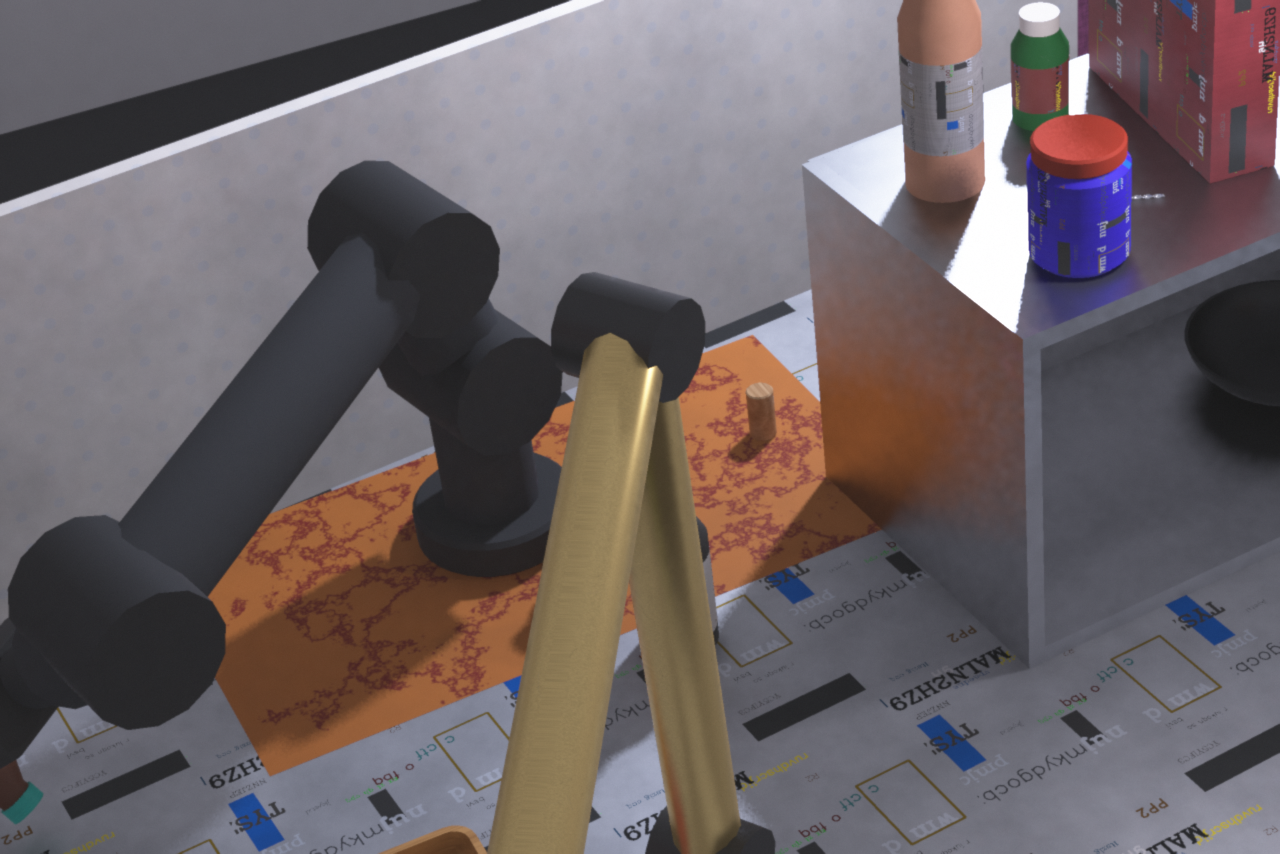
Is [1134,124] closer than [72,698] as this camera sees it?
No

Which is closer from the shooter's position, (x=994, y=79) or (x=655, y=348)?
(x=655, y=348)

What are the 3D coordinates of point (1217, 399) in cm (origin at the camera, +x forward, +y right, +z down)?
(218.0, 48.1, -2.3)

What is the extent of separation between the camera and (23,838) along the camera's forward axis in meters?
1.93

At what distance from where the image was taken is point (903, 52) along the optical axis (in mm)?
1877

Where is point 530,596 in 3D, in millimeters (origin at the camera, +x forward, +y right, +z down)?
(2089, -87, 135)

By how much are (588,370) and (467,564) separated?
2.338 feet

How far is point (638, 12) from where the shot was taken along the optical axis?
255.9cm

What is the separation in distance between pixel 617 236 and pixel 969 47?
863 millimetres

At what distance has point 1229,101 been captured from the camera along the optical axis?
1878 millimetres

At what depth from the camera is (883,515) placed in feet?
6.88

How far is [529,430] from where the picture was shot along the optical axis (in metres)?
2.06

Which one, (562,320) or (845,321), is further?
(845,321)

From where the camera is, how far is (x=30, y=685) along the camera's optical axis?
68.30 inches

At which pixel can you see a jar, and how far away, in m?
[1079, 195], 1.788 m

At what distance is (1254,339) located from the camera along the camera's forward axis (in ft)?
7.32

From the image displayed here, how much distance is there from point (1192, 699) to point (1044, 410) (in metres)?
0.35

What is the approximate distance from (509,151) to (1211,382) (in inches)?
29.37
